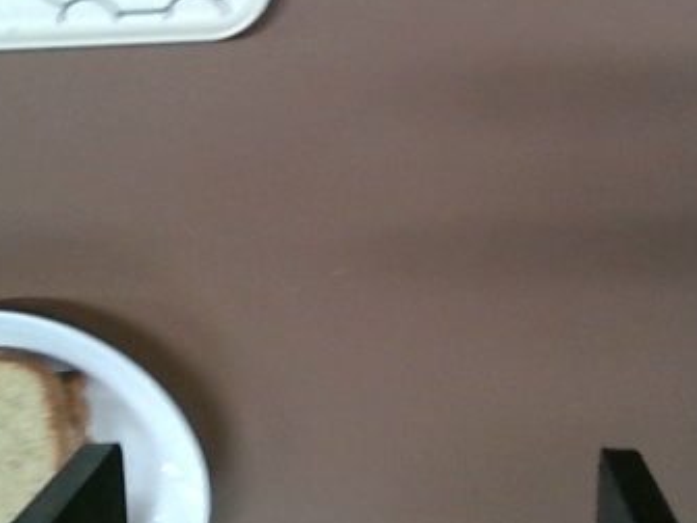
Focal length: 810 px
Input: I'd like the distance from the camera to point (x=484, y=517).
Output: ~20.3 inches
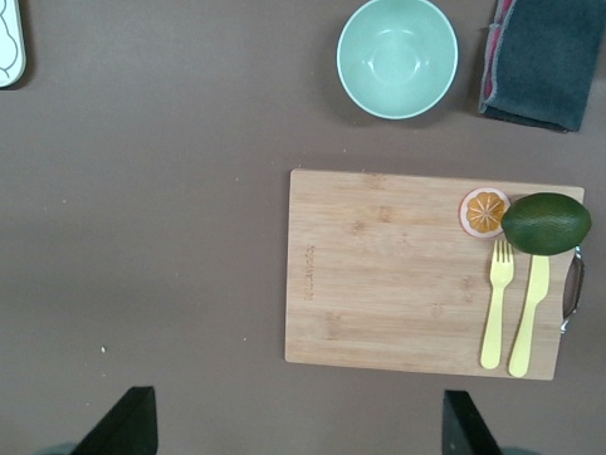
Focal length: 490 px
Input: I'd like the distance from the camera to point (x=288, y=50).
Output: ~21.2 inches
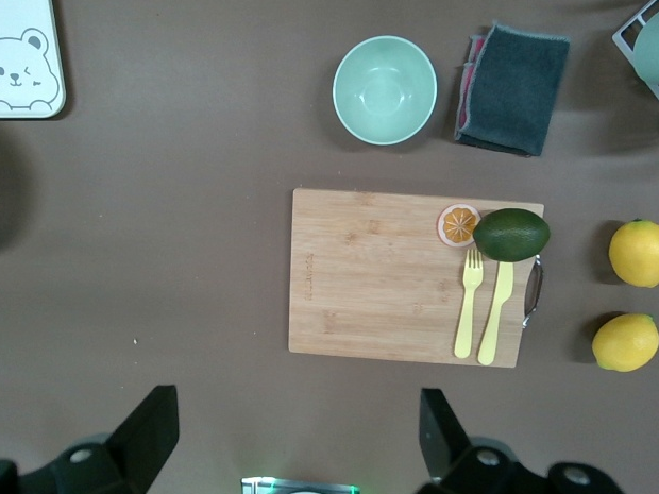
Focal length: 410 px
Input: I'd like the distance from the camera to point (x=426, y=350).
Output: ~23.2 inches
